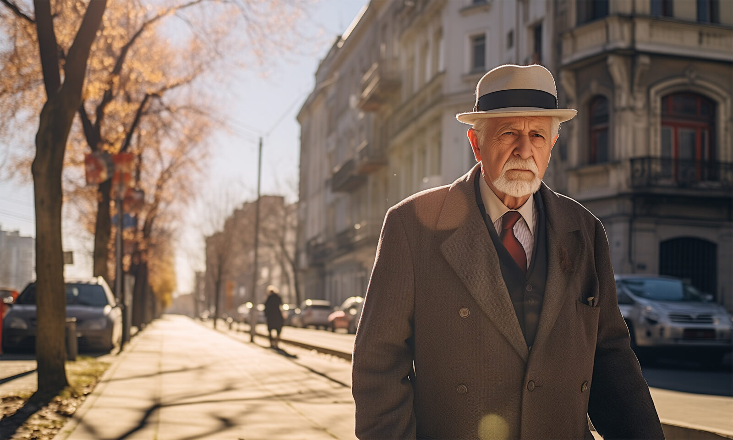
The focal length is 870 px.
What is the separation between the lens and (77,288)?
18.3 meters

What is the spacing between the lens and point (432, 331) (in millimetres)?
2678

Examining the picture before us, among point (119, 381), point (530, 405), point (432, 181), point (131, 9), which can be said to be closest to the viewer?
point (530, 405)

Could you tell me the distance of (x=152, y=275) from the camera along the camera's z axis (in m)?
69.9

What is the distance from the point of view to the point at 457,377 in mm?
2629

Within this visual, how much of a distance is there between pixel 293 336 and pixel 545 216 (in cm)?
2958

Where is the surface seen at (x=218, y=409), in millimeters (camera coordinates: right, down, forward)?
(-1504, 1922, 8867)

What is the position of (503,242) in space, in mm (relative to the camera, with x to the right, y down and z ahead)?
(438, 73, 2799)

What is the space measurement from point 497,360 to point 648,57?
79.0ft

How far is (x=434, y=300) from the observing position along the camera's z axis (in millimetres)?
2688

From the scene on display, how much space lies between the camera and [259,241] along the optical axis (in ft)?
228

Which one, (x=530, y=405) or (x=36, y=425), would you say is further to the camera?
(x=36, y=425)

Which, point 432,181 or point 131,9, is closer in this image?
point 131,9

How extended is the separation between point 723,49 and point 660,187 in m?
4.84

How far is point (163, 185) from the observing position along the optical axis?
1432 inches

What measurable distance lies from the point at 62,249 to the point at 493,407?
8472 millimetres

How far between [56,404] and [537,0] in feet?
73.0

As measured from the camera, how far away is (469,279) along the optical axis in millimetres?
2643

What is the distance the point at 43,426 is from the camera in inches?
299

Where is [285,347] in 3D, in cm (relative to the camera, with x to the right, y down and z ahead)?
(-236, 370, 2533)

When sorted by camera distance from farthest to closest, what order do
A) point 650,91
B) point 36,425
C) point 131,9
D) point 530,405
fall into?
point 650,91 → point 131,9 → point 36,425 → point 530,405

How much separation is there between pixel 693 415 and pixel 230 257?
69510mm

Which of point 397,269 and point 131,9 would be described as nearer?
point 397,269
